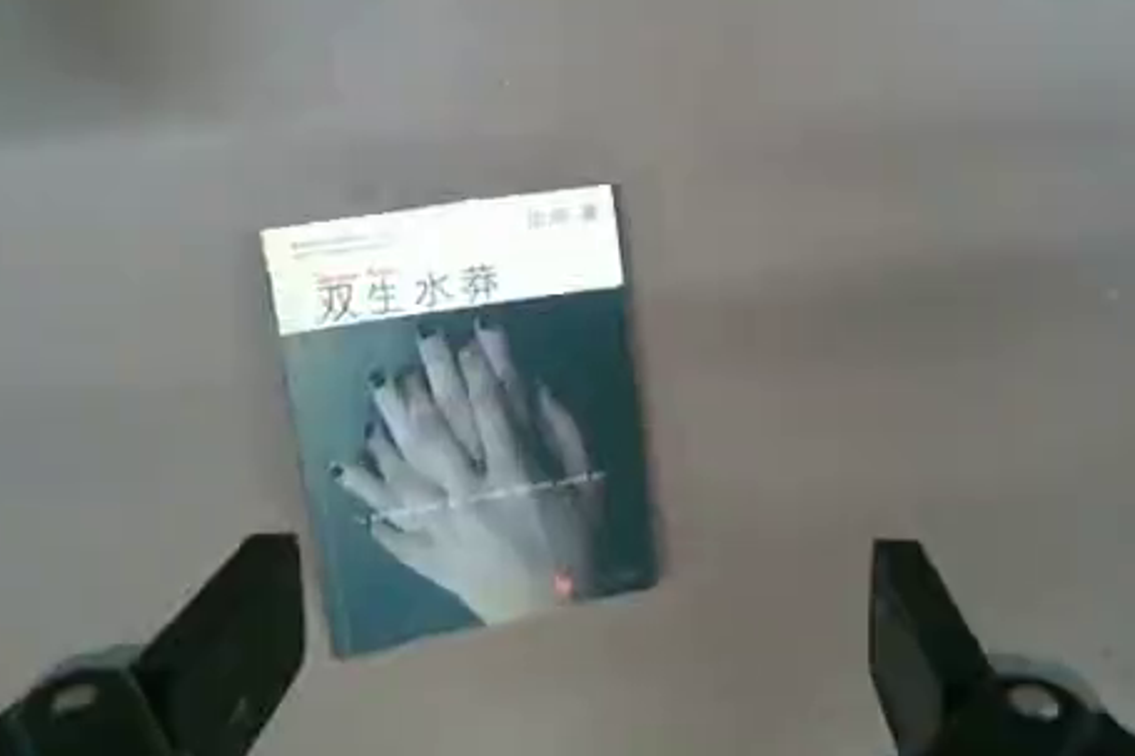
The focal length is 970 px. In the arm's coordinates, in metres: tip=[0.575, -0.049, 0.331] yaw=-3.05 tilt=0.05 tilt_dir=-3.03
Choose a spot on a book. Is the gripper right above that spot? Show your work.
Book: at (452, 335)
Going straight down, the gripper lands at: (602, 261)
Error right in the picture ≈ -0.073 m
Error up in the picture ≈ -0.034 m
Picture right, in the arm's axes = (cos(yaw), sin(yaw)) = (cos(-3.05), sin(-3.05)) = (-0.996, -0.091)
Picture up, in the arm's axes = (-sin(yaw), cos(yaw)) = (0.091, -0.996)
Move = error right × picture right + error up × picture up = -0.073 × (-0.996, -0.091) + (-0.034) × (0.091, -0.996) = (0.070, 0.041) m
New position = tip + move = (0.575, -0.049) + (0.070, 0.041) = (0.645, -0.008) m
Distance to move = √(0.070² + 0.041²) = 0.081 m
Lined up (within 0.02 m)? 0.081 ≥ 0.02, so no
